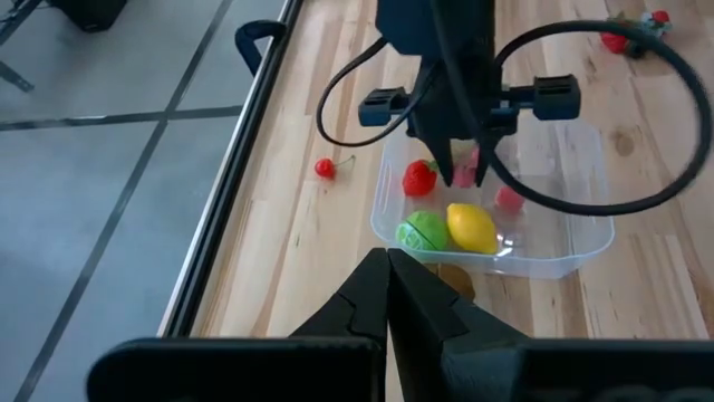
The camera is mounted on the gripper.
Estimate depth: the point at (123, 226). 165.6 cm
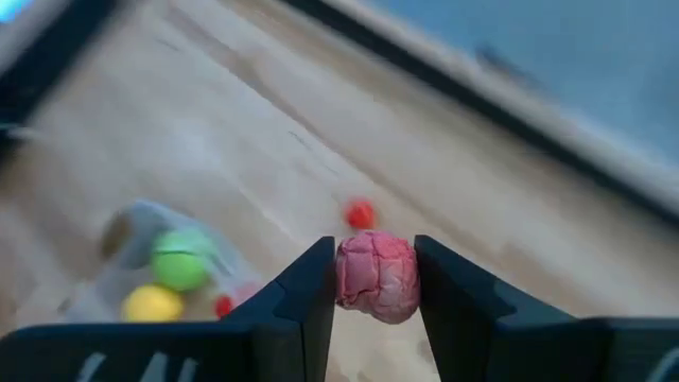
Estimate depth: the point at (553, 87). 29.1 cm
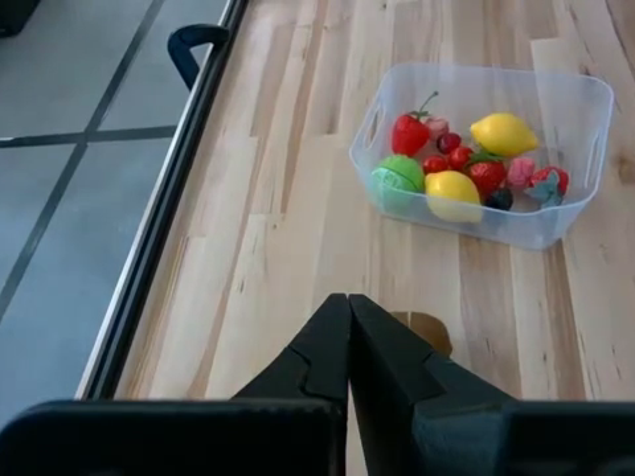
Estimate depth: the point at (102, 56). 228.1 cm
